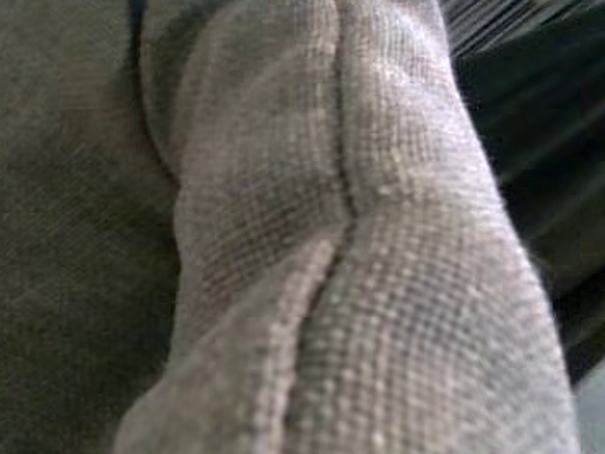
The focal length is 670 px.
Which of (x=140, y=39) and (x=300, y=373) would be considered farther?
(x=140, y=39)

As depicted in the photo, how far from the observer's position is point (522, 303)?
0.06 m

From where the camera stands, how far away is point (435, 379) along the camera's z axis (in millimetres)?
52

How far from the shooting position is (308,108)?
6.6 centimetres

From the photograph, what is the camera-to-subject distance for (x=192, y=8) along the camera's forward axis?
0.263ft

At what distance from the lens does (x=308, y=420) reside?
1.84 inches

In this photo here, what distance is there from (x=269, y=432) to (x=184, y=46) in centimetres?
5.0

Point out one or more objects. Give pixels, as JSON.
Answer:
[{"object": "grey fabric", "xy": [72, 220]}]

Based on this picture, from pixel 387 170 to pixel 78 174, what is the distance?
38mm

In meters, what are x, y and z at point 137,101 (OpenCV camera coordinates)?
(-0.020, -0.015, 0.080)

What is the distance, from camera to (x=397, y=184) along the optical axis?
0.205 ft

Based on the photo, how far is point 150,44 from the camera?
0.08 meters

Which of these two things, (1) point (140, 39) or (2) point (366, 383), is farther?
(1) point (140, 39)

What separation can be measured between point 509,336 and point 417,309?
0.42 inches

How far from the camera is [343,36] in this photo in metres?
0.07

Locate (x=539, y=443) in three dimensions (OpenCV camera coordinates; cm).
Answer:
(1.9, 1.7, 5.6)

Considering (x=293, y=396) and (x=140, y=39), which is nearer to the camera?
(x=293, y=396)
